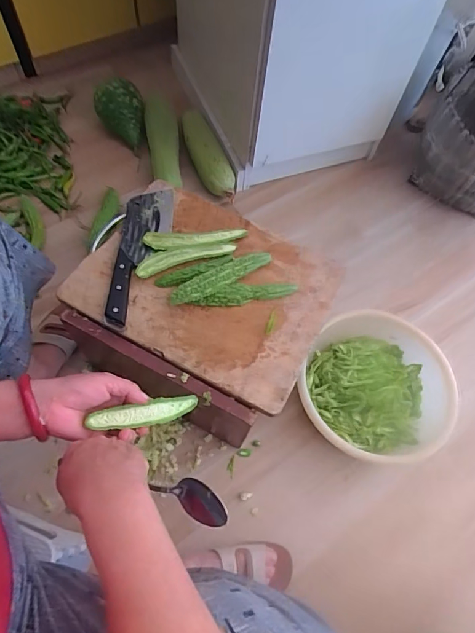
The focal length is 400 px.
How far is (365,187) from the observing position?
3.505 ft

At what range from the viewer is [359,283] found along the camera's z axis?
0.965 meters

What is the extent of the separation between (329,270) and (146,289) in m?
0.308

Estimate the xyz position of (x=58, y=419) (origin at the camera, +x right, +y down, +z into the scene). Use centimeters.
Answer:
(-18.3, 10.6, 41.5)

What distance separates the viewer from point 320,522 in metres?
0.739

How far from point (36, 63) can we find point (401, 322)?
48.37 inches

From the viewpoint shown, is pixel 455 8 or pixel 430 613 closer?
pixel 430 613

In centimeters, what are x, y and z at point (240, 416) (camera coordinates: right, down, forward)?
(0.5, 14.4, 58.2)

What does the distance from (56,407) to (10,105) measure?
1002mm

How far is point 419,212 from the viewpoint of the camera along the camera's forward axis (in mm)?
1055

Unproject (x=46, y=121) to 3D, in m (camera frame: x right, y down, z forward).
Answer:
(-0.506, -0.518, 1.072)

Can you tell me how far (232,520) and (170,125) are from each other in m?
0.976

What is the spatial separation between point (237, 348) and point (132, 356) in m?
0.158

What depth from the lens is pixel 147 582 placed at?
0.935ft

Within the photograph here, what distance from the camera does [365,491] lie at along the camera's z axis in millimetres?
762

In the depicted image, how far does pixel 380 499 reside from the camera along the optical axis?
2.480ft

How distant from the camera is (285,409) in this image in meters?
0.796

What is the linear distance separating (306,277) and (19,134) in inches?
33.98

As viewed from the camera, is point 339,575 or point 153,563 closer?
point 153,563

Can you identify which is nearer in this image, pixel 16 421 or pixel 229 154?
pixel 16 421

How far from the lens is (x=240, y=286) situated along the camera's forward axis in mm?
649

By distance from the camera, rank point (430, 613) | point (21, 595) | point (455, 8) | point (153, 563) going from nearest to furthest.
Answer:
point (153, 563)
point (21, 595)
point (430, 613)
point (455, 8)

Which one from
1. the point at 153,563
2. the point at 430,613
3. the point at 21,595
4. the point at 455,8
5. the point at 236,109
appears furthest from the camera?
the point at 236,109
